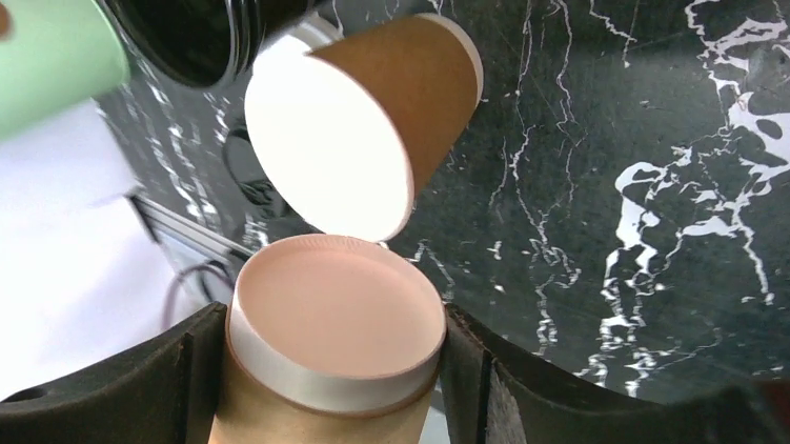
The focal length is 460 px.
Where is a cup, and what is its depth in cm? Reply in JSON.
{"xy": [360, 113], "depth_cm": 16.3}
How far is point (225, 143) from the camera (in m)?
0.380
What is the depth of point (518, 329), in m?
0.333
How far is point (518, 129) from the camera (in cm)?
23.2
